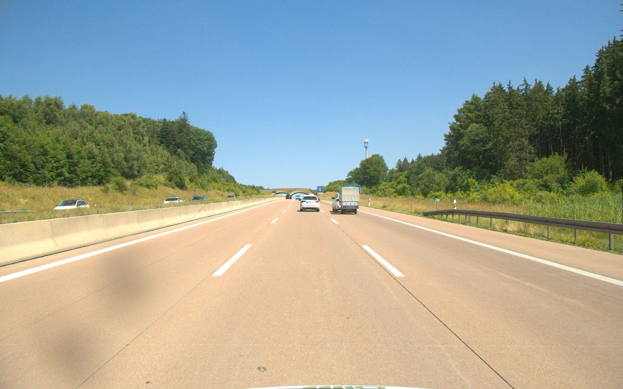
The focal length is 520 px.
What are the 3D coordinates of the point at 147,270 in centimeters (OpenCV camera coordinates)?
(-329, 148, 1018)

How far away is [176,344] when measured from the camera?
210 inches

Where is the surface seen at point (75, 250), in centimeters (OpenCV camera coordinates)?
(-628, 147, 1365)

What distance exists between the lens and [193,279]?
926 centimetres

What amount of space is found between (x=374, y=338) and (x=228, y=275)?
4648 millimetres

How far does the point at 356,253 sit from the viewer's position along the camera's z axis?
13.5 meters

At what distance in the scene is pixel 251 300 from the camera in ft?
24.4

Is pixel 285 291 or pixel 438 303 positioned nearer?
pixel 438 303

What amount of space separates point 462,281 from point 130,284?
5695 mm

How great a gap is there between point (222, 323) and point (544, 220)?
17.0 meters

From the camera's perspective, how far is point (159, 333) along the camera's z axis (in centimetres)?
566

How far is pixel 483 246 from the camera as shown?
15.5m

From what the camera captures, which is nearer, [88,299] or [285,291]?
[88,299]

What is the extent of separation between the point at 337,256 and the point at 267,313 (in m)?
6.14

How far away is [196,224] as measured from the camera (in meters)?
25.3

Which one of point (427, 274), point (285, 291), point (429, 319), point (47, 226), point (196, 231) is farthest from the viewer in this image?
point (196, 231)

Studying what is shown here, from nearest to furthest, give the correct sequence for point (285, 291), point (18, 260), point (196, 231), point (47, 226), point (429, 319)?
point (429, 319), point (285, 291), point (18, 260), point (47, 226), point (196, 231)

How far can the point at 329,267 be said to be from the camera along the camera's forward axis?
1092cm

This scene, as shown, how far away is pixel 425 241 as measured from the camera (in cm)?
1702

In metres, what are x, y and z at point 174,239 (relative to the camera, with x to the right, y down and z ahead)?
(-4.70, 1.50, 17.26)

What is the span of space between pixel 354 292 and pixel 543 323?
283cm

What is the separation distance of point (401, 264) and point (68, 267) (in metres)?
6.89

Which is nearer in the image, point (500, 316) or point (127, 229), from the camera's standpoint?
point (500, 316)
